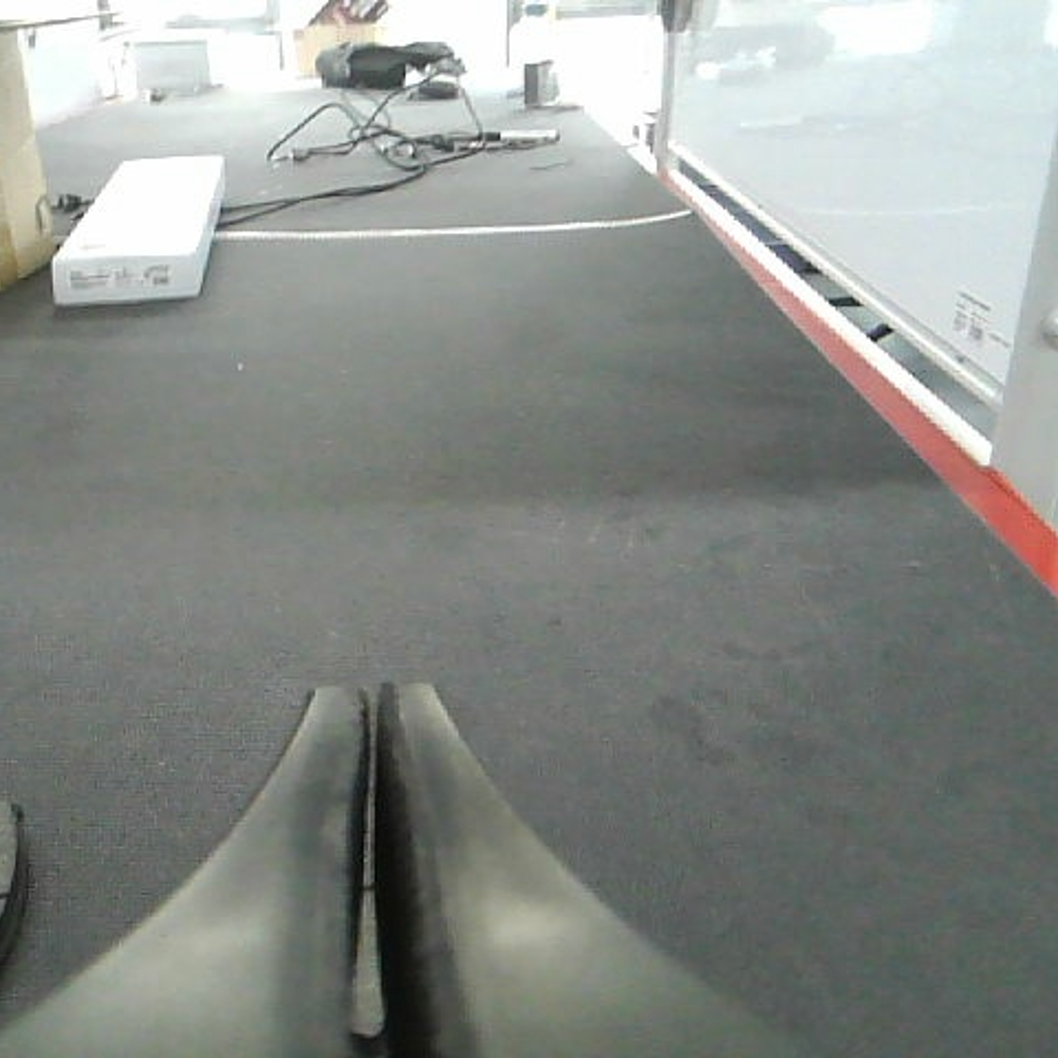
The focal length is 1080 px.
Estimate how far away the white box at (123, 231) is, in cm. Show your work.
Physical span: about 14.9 cm
Endpoints: (73, 231), (212, 231)
Span in pixels = 212 - 73 = 139 px
Distance = focal length * physical span / span in pixels = 1080 * 14.9 / 139 = 115.8 cm
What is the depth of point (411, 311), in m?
1.009
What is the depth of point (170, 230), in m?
1.146
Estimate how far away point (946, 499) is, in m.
0.605
